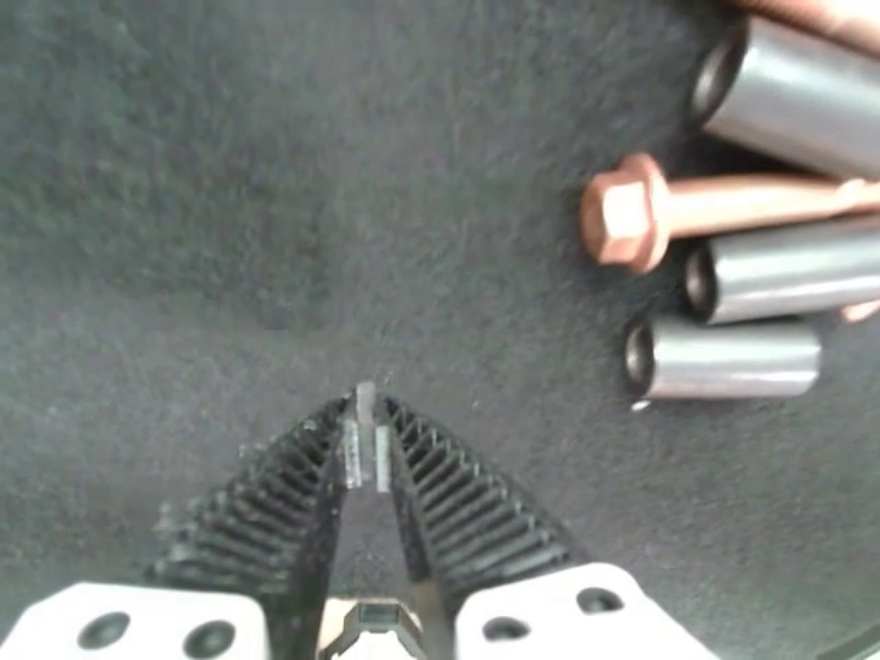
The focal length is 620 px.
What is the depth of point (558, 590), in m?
0.08
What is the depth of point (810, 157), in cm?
10.0
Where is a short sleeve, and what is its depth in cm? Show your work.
Location: (722, 359)
Edges: (723, 327), (723, 398)
Apparent size = 398 - 327 = 71 px
Actual size: about 1.4 cm
Distance from the camera = focal length * actual size / apparent size = 620 * 1.4 / 71 = 12.2 cm
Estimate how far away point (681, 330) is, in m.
0.12
